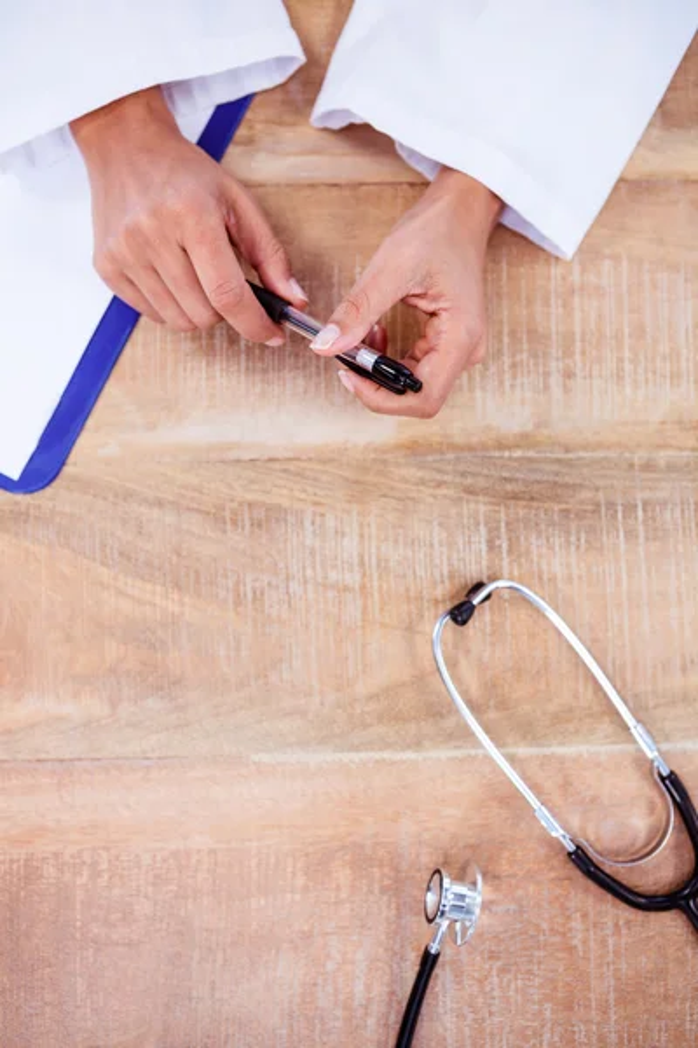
The estimated depth of the stethoscope chest piece at <454, 903> from the camera is 33.9 inches.
The black pen lies at roughly 33.2 inches from the camera.
The depth of pixel <128, 262> is 34.0 inches.
